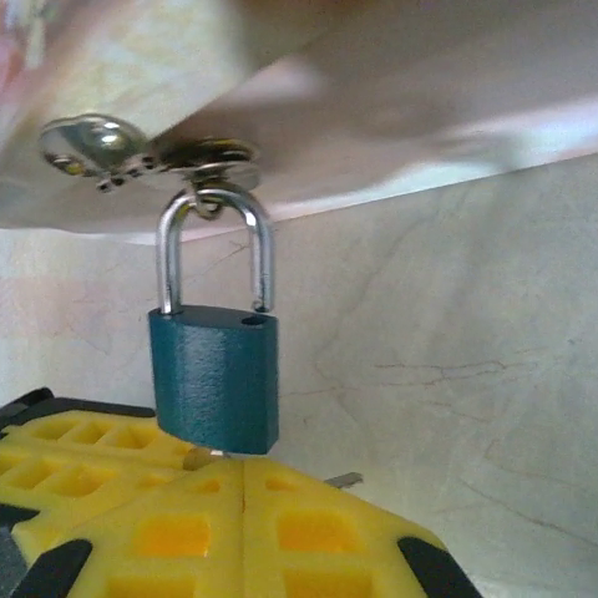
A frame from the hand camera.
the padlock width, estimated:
24mm
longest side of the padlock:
48mm
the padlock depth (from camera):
85mm
